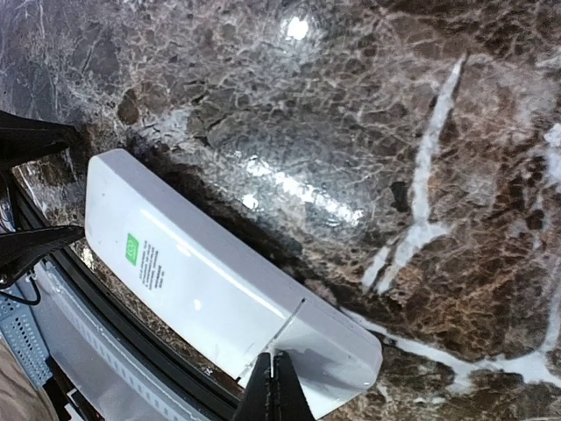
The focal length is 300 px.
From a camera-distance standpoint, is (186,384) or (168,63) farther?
(186,384)

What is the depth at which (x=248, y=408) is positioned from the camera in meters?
0.062

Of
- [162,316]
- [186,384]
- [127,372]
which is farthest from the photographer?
[127,372]

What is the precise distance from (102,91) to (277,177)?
104mm

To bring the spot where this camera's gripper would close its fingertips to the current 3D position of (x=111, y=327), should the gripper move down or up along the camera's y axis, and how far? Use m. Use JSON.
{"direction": "down", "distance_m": 0.042}

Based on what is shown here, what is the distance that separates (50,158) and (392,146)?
223 mm

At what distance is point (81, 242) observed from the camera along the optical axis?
18.4 centimetres

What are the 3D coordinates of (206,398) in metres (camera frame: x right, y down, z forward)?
(-0.043, 0.122, 0.167)

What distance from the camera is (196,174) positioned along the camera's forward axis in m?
0.109

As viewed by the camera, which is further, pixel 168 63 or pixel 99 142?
pixel 99 142

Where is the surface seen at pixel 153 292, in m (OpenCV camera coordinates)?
(-0.049, 0.033, 0.114)

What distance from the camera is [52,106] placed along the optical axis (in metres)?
0.158

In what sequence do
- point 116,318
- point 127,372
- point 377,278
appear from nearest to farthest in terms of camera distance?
point 377,278 → point 116,318 → point 127,372

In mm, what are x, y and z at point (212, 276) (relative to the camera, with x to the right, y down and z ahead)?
(-19, 21, 94)

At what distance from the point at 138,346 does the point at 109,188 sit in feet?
0.457

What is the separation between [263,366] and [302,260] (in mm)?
36

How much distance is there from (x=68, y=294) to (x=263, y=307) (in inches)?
9.48

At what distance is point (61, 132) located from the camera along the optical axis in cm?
13.1

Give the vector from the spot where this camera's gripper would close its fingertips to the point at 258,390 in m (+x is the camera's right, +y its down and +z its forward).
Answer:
(-0.004, -0.005, -0.025)

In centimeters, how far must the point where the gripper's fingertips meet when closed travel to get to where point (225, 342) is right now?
2.0

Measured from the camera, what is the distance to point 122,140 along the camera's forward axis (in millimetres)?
126

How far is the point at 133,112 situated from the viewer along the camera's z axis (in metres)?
0.116

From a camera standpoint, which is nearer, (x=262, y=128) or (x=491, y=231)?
(x=491, y=231)

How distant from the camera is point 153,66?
0.103m

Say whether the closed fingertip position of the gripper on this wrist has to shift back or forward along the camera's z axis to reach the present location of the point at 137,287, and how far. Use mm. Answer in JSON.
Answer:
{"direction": "forward", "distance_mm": 26}

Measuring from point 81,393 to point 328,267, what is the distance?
670 millimetres

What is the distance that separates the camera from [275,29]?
3.04 inches
